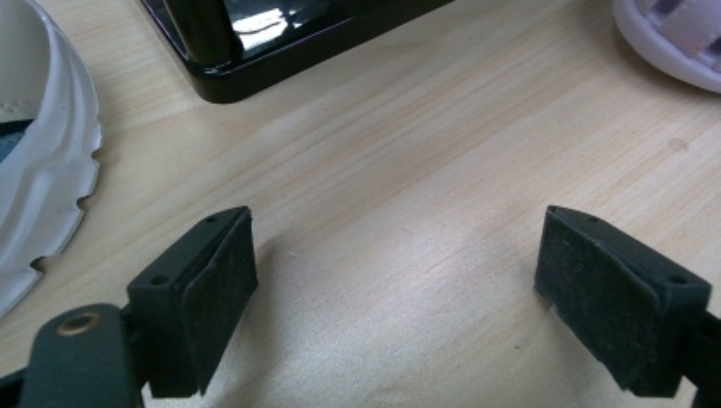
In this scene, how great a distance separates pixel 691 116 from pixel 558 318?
0.097m

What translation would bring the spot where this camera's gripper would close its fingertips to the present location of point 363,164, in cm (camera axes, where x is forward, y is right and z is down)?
(0.8, -0.9, -2.1)

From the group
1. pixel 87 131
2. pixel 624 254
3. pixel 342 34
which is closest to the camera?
pixel 624 254

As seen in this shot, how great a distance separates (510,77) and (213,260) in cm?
12.7

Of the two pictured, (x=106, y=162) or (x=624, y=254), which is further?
(x=106, y=162)

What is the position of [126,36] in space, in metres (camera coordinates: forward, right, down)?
(0.151, -0.097, -0.069)

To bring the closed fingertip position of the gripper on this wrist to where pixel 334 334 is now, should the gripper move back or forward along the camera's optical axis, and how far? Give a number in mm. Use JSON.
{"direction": "back", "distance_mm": 17}

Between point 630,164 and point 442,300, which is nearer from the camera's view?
point 442,300

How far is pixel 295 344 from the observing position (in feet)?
0.312

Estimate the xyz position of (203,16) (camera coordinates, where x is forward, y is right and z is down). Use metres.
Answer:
(0.113, -0.049, -0.058)

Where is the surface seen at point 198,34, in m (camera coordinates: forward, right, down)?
(0.118, -0.052, -0.054)

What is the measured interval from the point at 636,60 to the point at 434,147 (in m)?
0.096

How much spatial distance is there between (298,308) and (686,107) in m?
0.154

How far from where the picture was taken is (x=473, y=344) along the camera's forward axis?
3.75 inches

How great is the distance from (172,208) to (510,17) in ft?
0.507

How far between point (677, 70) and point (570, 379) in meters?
0.118

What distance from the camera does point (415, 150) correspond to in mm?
124

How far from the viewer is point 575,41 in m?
0.152

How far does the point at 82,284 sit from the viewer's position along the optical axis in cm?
10.2

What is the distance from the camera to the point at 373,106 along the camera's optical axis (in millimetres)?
134

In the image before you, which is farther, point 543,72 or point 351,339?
point 543,72

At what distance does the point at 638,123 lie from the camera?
13.1 cm

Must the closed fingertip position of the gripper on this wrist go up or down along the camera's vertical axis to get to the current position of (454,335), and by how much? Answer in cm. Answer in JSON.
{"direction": "down", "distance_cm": 2.7}

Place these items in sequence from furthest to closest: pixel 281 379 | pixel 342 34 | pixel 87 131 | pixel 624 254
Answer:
pixel 342 34 > pixel 87 131 > pixel 281 379 > pixel 624 254

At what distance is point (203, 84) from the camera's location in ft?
0.419

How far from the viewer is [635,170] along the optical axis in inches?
4.76

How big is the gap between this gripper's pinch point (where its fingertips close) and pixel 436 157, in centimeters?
2.9
